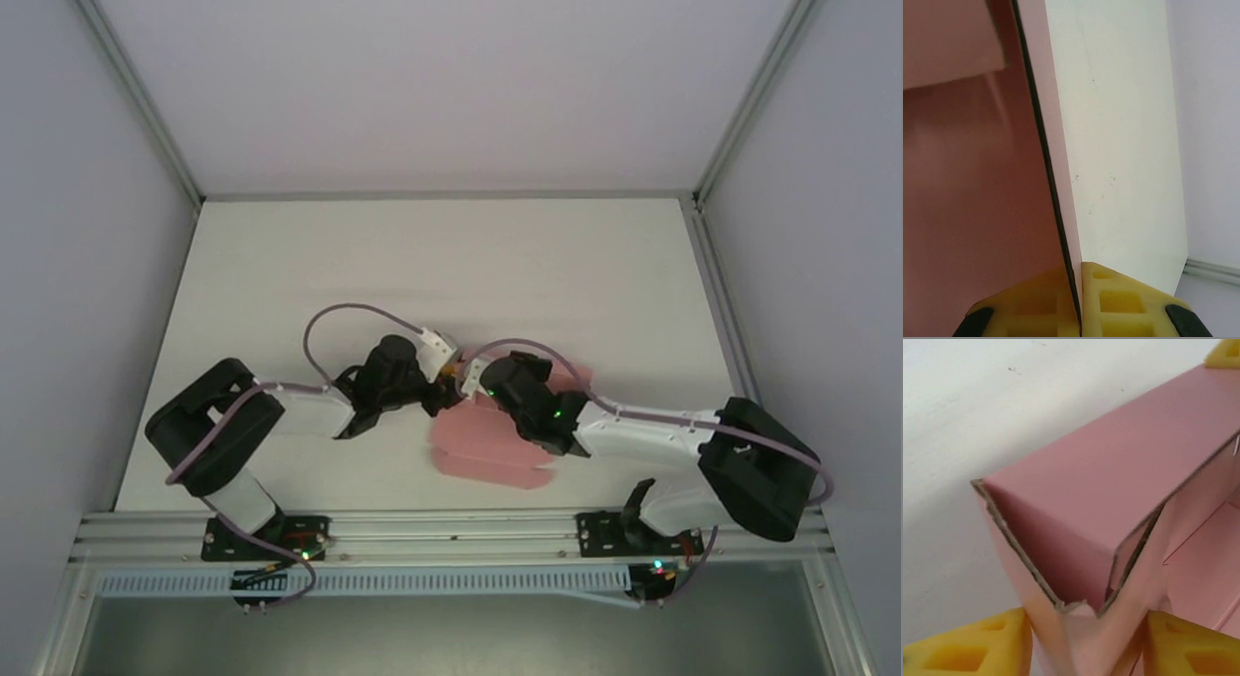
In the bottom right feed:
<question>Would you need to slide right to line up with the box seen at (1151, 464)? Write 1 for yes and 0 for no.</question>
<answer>1</answer>
